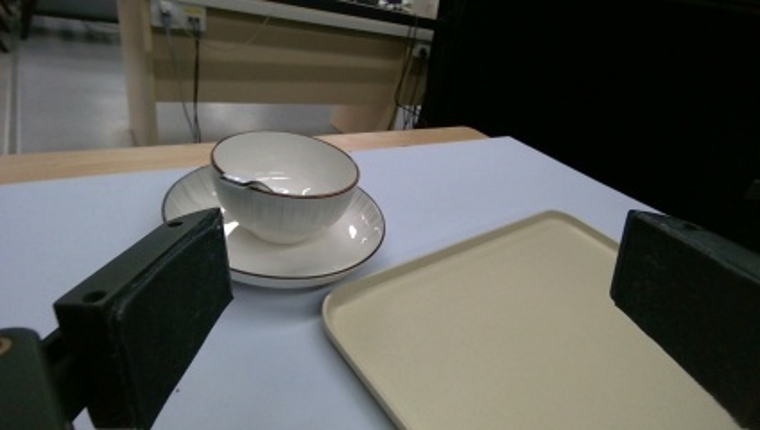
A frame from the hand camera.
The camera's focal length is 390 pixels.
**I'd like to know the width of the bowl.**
10.4 centimetres

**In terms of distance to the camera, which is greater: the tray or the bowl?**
The bowl

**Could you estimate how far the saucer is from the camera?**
31.4 centimetres

